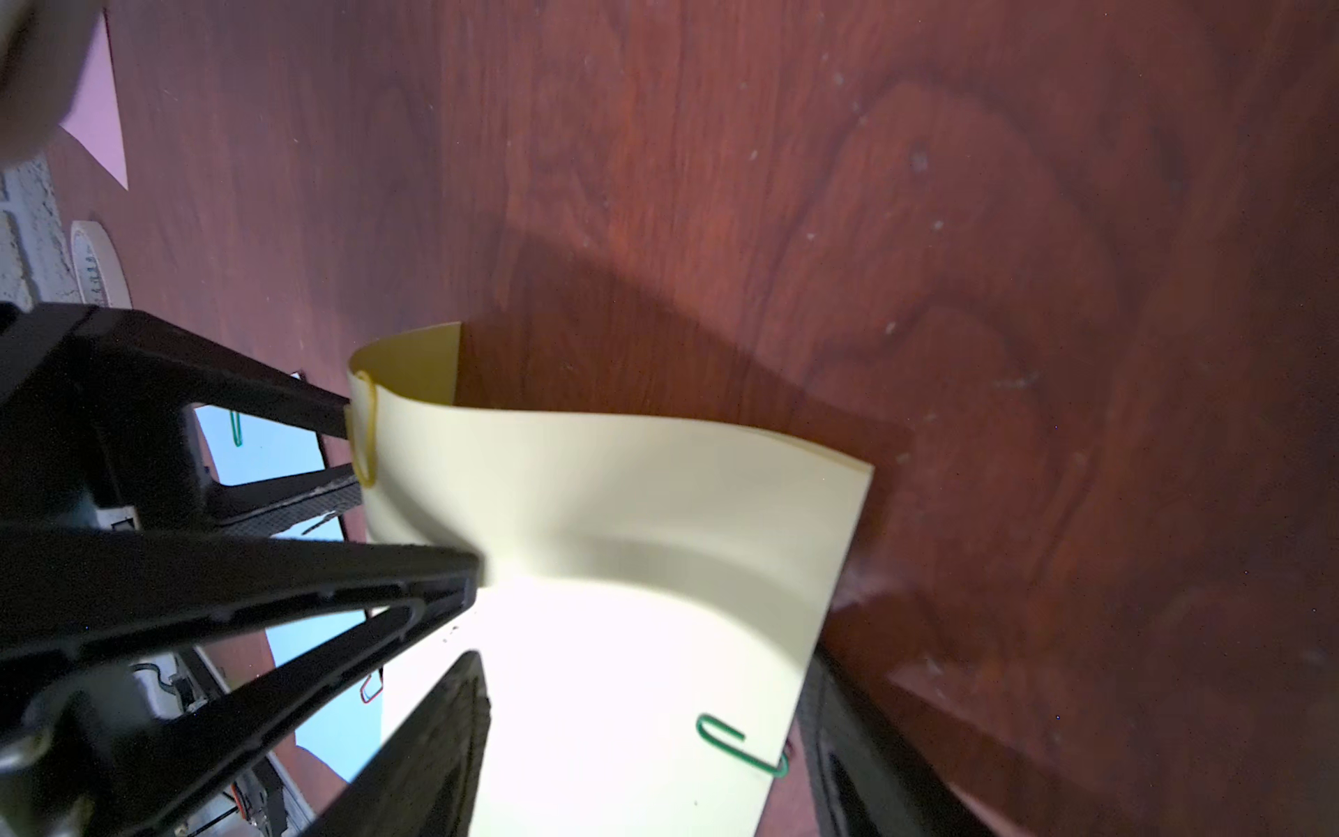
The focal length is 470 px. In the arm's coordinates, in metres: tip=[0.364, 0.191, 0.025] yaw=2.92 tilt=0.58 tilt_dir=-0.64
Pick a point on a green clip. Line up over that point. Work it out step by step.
Green clip: at (740, 747)
Going straight down, the gripper lands at: (678, 639)
Offset right in the picture: about 0.015 m
Offset up in the picture: about -0.021 m
Picture right, in the arm's axes = (cos(yaw), sin(yaw)) = (cos(2.92), sin(2.92)) = (-0.976, 0.220)
Picture up, in the arm's axes = (-sin(yaw), cos(yaw)) = (-0.220, -0.976)
Move = offset right * picture right + offset up * picture up = 0.015 * (-0.976, 0.220) + (-0.021) * (-0.220, -0.976) = (-0.010, 0.024) m
New position = tip + move = (0.364, 0.191) + (-0.010, 0.024) = (0.354, 0.215) m
Distance to move = sqrt((-0.010)^2 + 0.024^2) = 0.026 m
Lined up before the move (within 0.02 m)? 0.026 >= 0.02, so no
